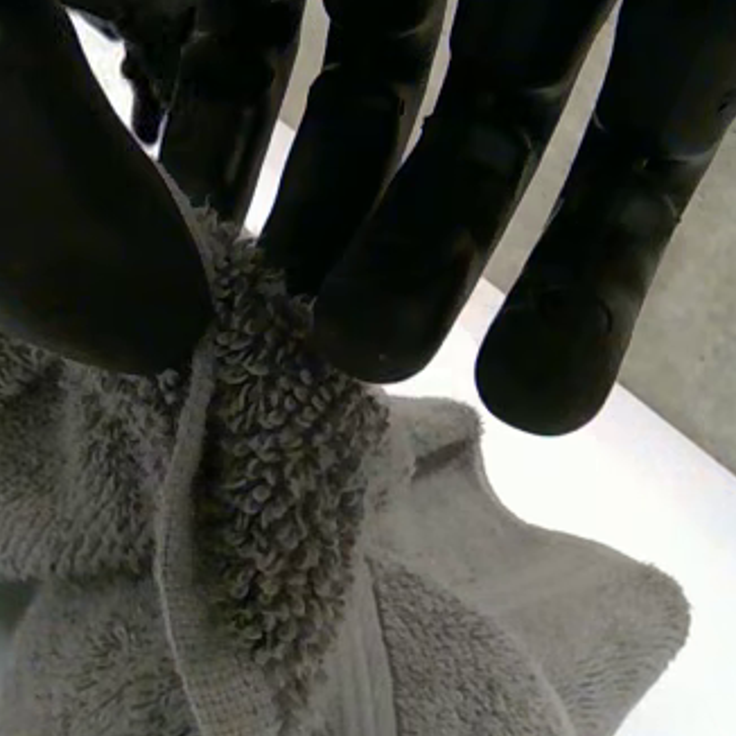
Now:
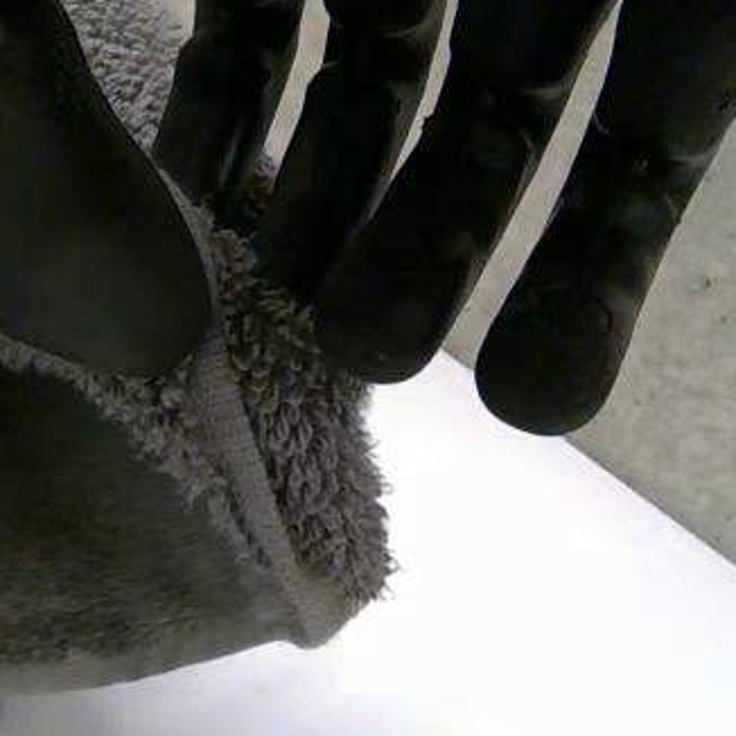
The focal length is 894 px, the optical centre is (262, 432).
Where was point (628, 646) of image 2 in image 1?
[684, 574]
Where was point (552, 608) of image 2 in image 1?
[615, 534]
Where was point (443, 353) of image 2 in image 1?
hidden
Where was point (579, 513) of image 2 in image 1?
[640, 456]
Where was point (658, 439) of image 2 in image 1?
[718, 393]
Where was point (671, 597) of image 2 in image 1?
[725, 536]
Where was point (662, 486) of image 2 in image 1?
[719, 438]
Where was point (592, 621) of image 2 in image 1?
[652, 549]
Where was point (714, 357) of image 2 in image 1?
out of view
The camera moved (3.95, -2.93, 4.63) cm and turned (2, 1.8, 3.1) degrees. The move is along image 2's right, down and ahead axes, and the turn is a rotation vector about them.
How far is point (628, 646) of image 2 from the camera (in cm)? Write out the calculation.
Match in image 1: (684, 574)
Lens distortion: small
Corrected for the turn = (684, 574) rotated by (-2, -1.8, -3.1) degrees = (660, 582)
Parallax in y = 582 - 646 = -64 px
Pixels from centre = 582 - 432 = 150 px
Depth = (focal length * move down - pixels from centre * move ahead) / parallax = (894 * (-2.93) - 150 * 4.63) / (-64) = (-2619.42 - 694.5) / (-64) = -3313.92 / (-64) = 51.8 cm
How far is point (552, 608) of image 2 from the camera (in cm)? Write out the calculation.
Match in image 1: (615, 534)
Lens distortion: small
Corrected for the turn = (615, 534) rotated by (-2, -1.8, -3.1) degrees = (590, 546)
Parallax in y = 546 - 608 = -62 px
Pixels from centre = 546 - 432 = 114 px
Depth = (focal length * move down - pixels from centre * move ahead) / parallax = (894 * (-2.93) - 114 * 4.63) / (-62) = (-2619.42 - 527.82) / (-62) = -3147.24 / (-62) = 50.8 cm
